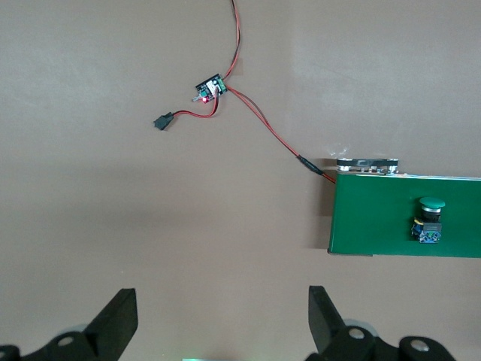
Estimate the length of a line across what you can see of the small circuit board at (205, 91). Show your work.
Real span ~ 6.5 cm
Opposite edges: (192, 99), (223, 82)
Apparent span = sqrt((223 - 192)**2 + (99 - 82)**2) = 35 px
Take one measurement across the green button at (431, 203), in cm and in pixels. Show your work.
Real span ~ 4.3 cm
Opposite edges: (421, 203), (445, 203)
Apparent span = 445 - 421 = 24 px
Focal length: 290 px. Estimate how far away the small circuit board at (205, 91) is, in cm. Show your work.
Distance from the camera = focal length * real span / apparent span = 290 * 6.5 / 35 = 53.9 cm
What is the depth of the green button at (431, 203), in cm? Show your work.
Distance from the camera = focal length * real span / apparent span = 290 * 4.3 / 24 = 52.0 cm
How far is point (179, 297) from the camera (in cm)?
63.3
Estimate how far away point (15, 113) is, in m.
0.549
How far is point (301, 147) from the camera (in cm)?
56.5
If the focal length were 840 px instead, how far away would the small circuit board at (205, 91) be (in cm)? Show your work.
Distance from the camera = focal length * real span / apparent span = 840 * 6.5 / 35 = 156.0 cm
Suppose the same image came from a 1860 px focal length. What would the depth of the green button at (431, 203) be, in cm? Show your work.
Distance from the camera = focal length * real span / apparent span = 1860 * 4.3 / 24 = 333.2 cm
